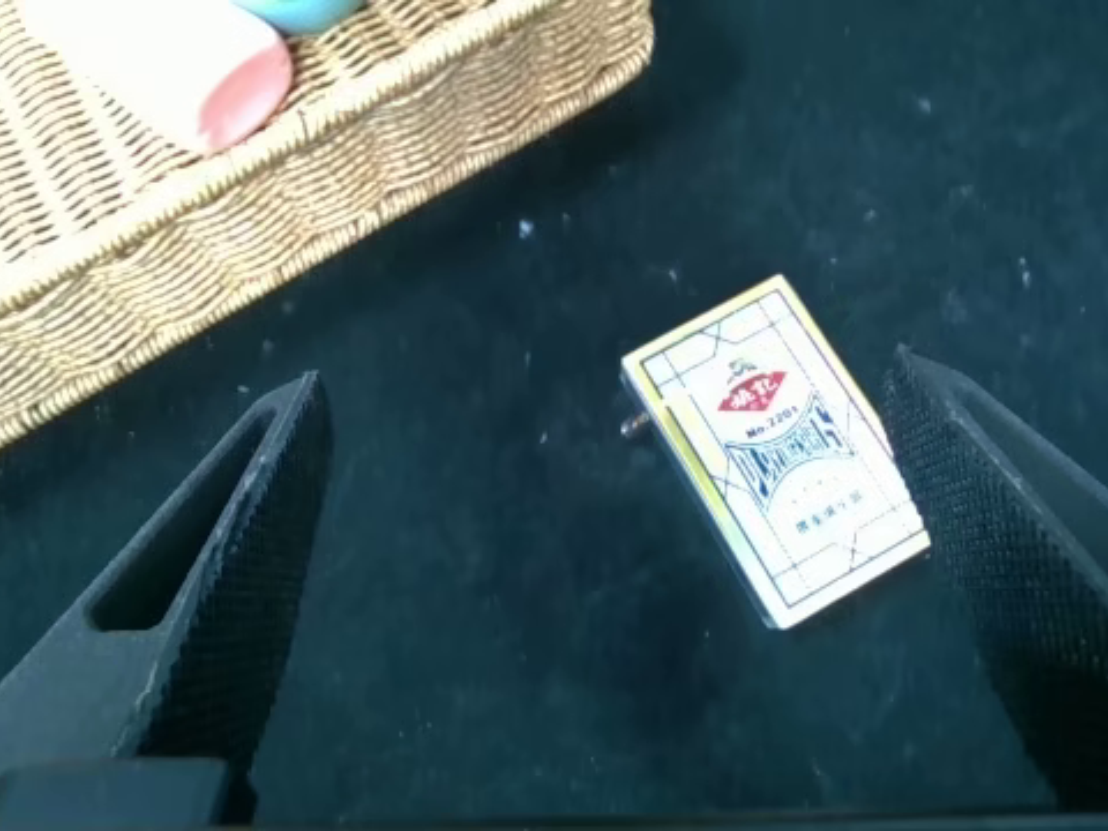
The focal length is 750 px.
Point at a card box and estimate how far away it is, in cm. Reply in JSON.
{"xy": [779, 451], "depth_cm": 23.2}
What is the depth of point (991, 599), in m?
0.09
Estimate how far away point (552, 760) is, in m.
0.23
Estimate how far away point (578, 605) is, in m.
0.24
